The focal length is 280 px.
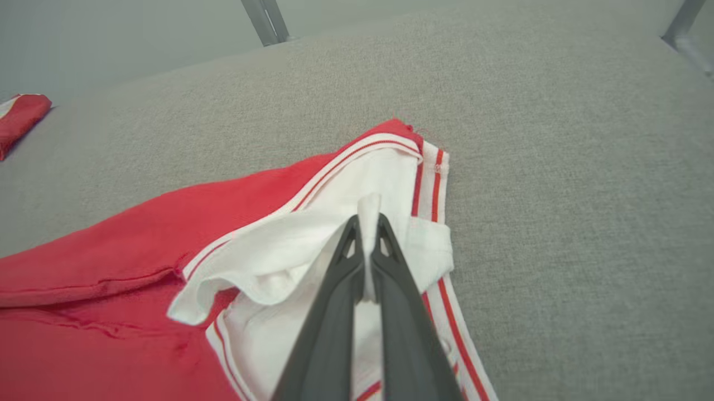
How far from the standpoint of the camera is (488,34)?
0.274 meters

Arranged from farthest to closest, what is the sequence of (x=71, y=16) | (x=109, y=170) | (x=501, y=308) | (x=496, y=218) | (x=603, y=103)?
(x=71, y=16) → (x=109, y=170) → (x=603, y=103) → (x=496, y=218) → (x=501, y=308)

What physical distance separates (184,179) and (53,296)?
0.117 metres

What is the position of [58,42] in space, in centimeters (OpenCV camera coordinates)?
(-75.7, -40.2, 64.9)

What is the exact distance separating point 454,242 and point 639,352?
9.7cm

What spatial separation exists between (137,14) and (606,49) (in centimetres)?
87.4

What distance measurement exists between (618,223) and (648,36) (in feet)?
0.754

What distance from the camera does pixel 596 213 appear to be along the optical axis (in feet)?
0.506

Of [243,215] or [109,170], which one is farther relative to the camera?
[109,170]

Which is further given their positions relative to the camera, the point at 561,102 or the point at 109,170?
the point at 109,170

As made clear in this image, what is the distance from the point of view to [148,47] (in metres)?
0.675

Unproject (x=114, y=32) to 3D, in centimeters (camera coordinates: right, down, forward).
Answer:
(-59.1, -41.0, 64.0)

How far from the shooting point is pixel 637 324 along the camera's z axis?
0.124 metres

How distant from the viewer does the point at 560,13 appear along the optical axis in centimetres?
28.3

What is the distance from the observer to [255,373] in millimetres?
124

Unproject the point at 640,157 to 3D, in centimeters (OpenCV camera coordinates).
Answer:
(18.4, -2.7, 16.8)

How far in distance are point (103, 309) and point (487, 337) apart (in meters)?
0.237

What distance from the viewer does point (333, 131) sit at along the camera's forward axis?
0.229 m

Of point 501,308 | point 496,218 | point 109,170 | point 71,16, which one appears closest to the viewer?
point 501,308

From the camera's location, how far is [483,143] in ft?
0.635

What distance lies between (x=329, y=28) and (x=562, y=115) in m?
0.619

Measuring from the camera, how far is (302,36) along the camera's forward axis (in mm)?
672
